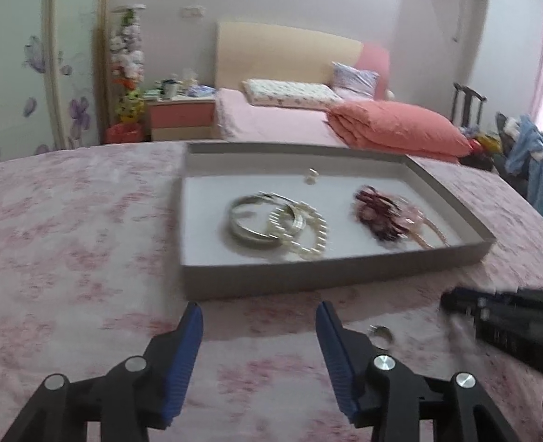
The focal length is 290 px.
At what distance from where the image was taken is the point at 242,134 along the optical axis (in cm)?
130.8

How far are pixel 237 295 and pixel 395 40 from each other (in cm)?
279.0

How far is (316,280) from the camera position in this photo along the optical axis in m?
0.204

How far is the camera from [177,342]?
3.21 inches

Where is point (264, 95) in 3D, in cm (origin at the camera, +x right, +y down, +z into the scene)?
(-4.1, -81.2, 172.6)

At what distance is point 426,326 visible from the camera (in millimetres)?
193

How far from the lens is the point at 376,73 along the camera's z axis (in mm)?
2135

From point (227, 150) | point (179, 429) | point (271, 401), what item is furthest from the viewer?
point (227, 150)

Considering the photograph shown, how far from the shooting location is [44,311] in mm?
154

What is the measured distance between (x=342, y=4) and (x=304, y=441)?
262.1 cm

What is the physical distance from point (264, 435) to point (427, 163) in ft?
1.794

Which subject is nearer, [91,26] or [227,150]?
[227,150]

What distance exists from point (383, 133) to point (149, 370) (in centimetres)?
132.7

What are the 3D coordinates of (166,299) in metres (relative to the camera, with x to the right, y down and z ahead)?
(-0.075, 0.055, 0.188)

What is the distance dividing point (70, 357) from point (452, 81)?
3.493 metres

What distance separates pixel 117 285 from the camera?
0.189m

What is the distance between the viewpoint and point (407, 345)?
0.178m

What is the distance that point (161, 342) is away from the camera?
0.264ft

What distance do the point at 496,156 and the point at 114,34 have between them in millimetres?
2924

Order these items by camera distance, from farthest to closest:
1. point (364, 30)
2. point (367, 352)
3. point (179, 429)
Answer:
point (364, 30)
point (179, 429)
point (367, 352)

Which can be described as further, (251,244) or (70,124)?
(70,124)

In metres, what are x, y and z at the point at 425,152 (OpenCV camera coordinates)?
(0.782, -0.357, 1.274)

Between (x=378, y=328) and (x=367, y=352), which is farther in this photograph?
(x=378, y=328)
